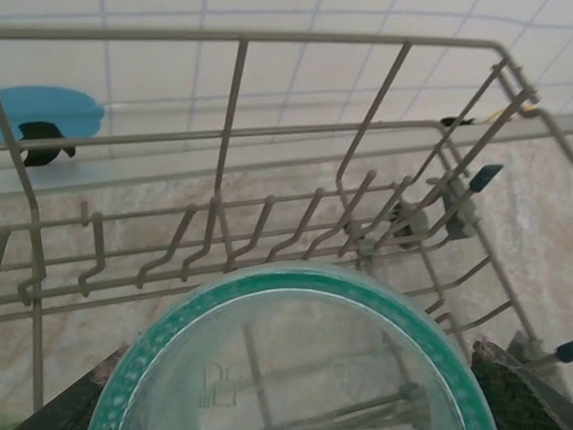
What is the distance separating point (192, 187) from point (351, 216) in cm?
12.4

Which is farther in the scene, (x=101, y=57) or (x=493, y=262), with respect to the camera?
(x=101, y=57)

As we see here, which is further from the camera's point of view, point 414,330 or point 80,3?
point 80,3

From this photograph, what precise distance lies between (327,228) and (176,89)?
15.1 centimetres

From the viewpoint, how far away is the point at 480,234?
292 millimetres

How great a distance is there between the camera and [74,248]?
0.317m

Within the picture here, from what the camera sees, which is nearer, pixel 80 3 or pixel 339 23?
pixel 80 3

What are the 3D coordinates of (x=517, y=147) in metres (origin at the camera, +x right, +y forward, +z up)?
(0.236, 0.476, 0.069)

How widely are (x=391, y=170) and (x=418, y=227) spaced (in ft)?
0.312

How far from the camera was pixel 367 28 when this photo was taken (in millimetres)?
355

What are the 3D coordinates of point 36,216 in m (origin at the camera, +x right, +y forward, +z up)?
(-0.152, 0.292, -0.001)

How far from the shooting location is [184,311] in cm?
7.9

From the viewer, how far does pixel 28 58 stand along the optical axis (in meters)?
0.294

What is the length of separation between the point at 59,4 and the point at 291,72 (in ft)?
0.547

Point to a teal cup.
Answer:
(294,383)

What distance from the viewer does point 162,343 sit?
7.7 centimetres

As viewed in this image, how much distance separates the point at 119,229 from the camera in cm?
33.2

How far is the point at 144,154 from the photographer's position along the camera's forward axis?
1.270ft
